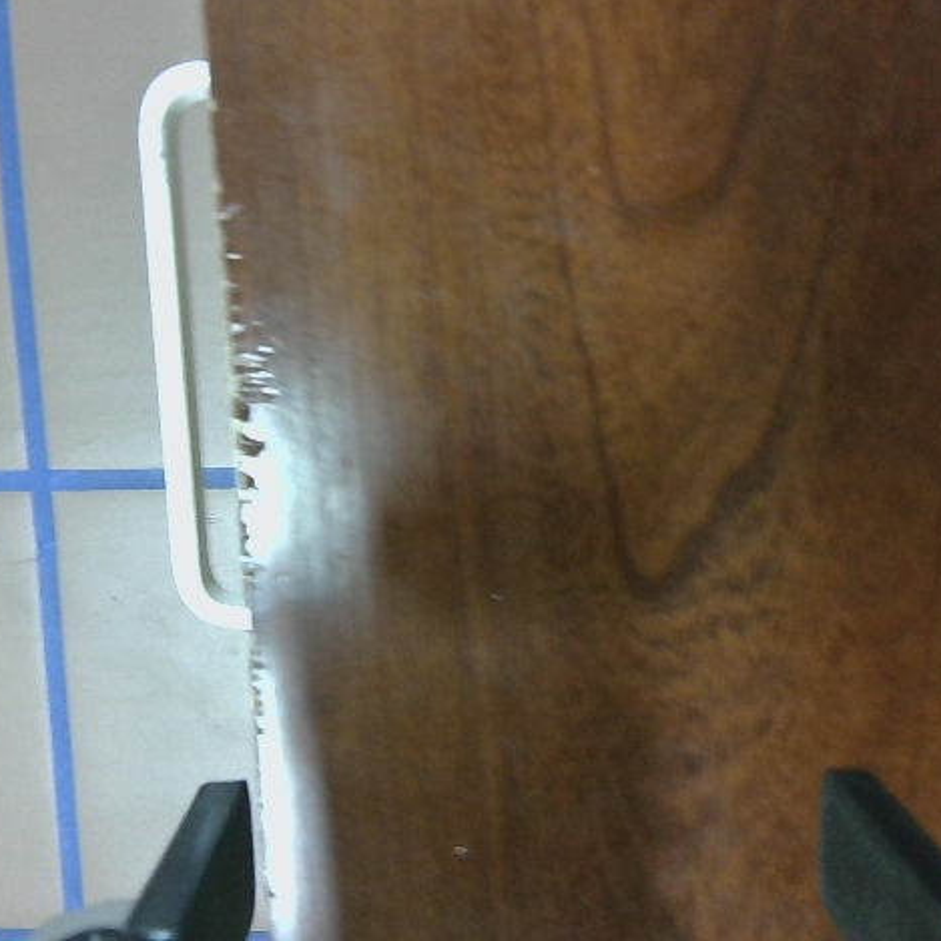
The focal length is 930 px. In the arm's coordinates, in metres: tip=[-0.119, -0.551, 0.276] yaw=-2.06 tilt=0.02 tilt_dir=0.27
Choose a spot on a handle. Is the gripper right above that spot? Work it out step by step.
Handle: at (181, 87)
Where the gripper would land: (510, 651)
Offset right in the picture ≈ -0.091 m
Offset up in the picture ≈ 0.156 m
Picture right, in the arm's axes = (cos(yaw), sin(yaw)) = (cos(-2.06), sin(-2.06)) = (-0.470, -0.883)
Picture up, in the arm's axes = (-sin(yaw), cos(yaw)) = (0.883, -0.470)
Move = offset right × picture right + offset up × picture up = -0.091 × (-0.470, -0.883) + 0.156 × (0.883, -0.470) = (0.181, 0.007) m
Goal = tip + move = (-0.119, -0.551) + (0.181, 0.007) = (0.062, -0.544) m
Distance to move = √(0.181² + 0.007²) = 0.181 m
Lined up (within 0.02 m)? 0.181 ≥ 0.02, so no
